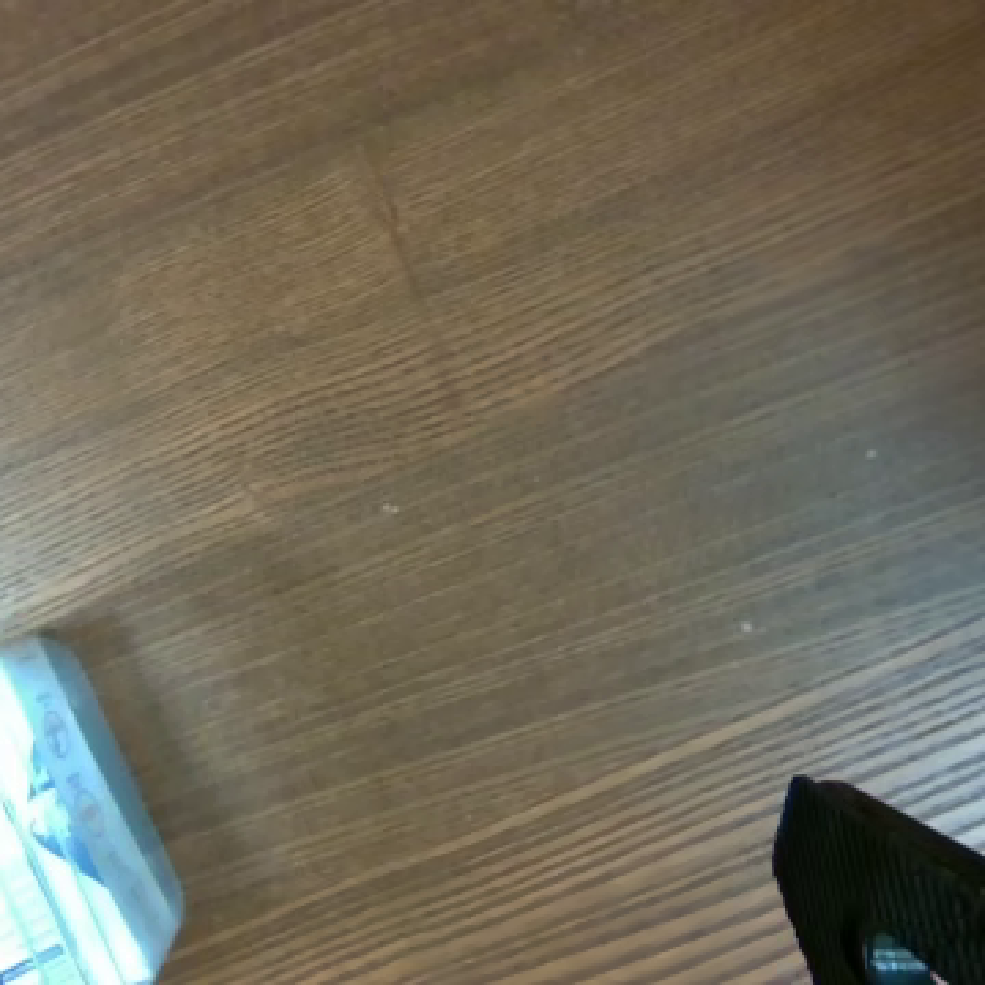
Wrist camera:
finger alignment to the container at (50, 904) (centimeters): left 9 / down 14
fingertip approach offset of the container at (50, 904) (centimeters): 11
